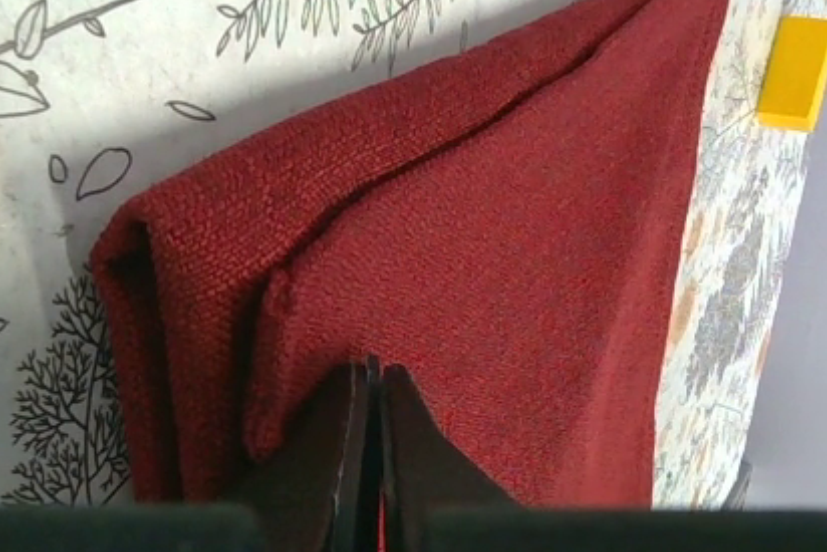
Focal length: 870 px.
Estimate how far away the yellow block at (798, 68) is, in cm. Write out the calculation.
Physical span: about 5.4 cm
Edge pixels: (783, 127), (811, 18)
Span in pixels = sqrt((811 - 783)^2 + (127 - 18)^2) = 113 px
Depth = focal length * physical span / span in pixels = 870 * 5.4 / 113 = 41.6 cm
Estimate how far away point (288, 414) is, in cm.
12.0
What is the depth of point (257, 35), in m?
0.116
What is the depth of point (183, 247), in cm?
10.2
